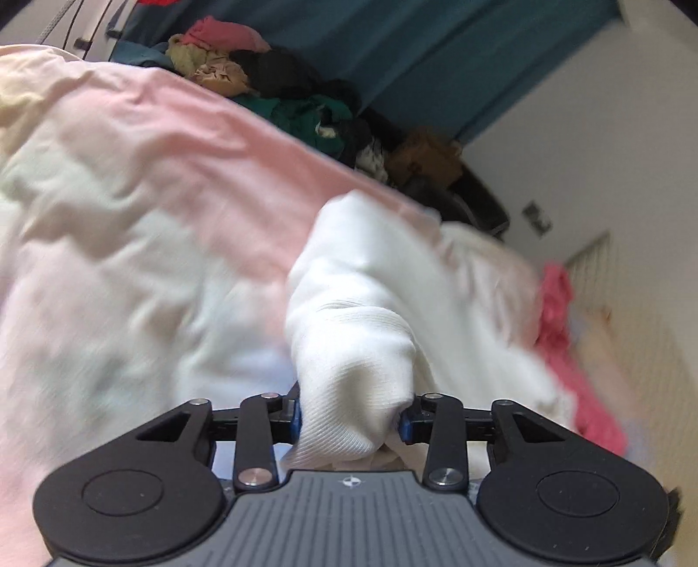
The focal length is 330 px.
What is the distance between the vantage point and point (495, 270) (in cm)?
48.9

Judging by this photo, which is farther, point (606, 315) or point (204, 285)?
point (606, 315)

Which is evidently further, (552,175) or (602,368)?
(552,175)

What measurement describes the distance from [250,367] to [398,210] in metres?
0.237

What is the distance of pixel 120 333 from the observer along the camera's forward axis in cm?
12.6

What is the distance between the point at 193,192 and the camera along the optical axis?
0.189 metres

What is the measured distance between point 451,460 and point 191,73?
3.181 feet

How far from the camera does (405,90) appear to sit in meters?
1.231

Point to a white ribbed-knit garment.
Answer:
(349, 349)

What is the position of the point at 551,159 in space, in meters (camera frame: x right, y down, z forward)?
(0.983, -0.688, 1.255)

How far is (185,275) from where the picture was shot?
165 mm

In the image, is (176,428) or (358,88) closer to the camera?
(176,428)

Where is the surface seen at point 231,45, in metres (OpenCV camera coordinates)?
(-0.365, -0.786, 0.716)

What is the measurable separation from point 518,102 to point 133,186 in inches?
76.57

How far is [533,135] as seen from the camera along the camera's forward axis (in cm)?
132.2

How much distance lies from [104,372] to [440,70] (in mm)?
1610

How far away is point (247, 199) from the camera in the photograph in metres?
0.220

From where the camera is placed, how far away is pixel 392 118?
134.1 cm

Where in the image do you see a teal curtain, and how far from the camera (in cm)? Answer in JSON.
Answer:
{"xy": [436, 56], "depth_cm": 111.0}
